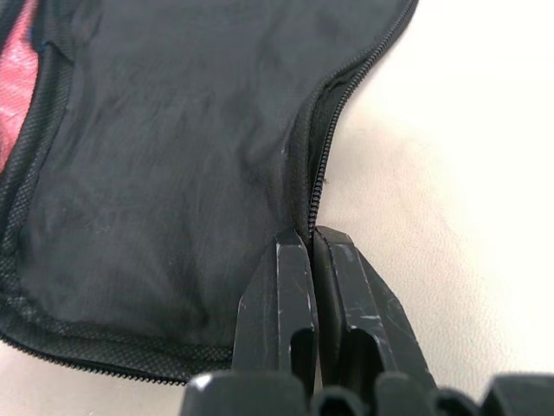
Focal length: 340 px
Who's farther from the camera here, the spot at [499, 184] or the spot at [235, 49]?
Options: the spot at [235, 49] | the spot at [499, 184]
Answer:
the spot at [235, 49]
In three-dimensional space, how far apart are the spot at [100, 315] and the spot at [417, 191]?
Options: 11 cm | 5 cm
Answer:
11 cm
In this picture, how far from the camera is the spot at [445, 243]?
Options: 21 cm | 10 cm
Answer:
10 cm
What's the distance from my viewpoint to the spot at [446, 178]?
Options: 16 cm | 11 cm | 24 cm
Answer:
11 cm
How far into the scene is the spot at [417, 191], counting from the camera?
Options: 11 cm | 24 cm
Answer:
11 cm
